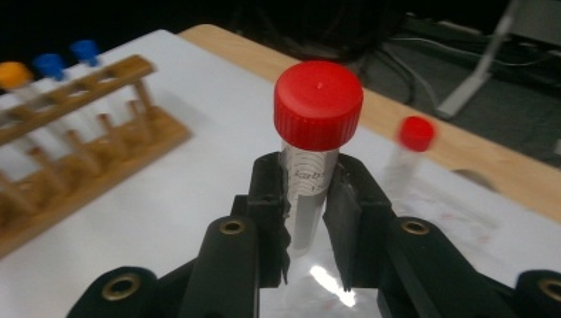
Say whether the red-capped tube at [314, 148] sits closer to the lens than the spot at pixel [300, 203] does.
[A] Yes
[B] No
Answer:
[A]
